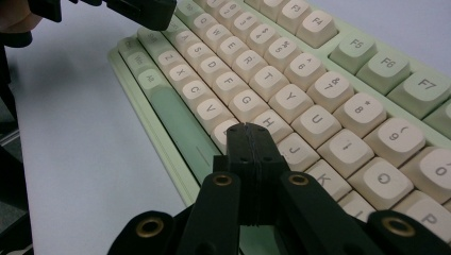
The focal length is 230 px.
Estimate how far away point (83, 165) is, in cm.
16.6
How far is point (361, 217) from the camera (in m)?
0.091
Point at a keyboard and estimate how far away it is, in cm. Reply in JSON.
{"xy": [264, 63], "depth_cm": 14.0}
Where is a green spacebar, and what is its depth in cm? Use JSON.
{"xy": [195, 145], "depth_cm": 12.4}
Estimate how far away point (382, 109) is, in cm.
10.5
